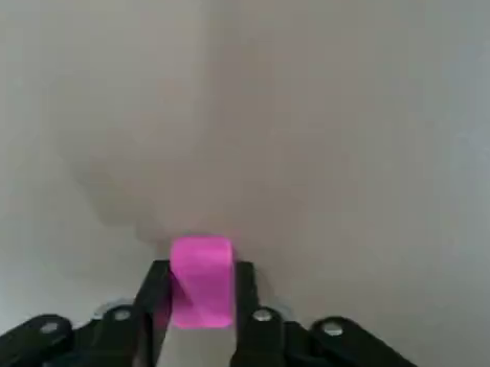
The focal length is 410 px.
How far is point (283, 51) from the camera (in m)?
0.150
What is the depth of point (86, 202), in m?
0.160
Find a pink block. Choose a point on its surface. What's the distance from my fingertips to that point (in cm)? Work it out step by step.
Where the fingertips would meet: at (204, 282), depth ≈ 15.6 cm
Pink block: at (201, 259), depth ≈ 14.9 cm
Forward = object depth − fingertip depth = 14.9 − 15.6 = -0.7 cm
Right of the fingertips ≈ -0.1 cm
Down from the fingertips ≈ -1.1 cm
Total distance = √(forward² + right² + down²) = √((-0.7)² + (-0.1)² + (-1.1)²) = 1.3 cm
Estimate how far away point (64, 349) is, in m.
0.102
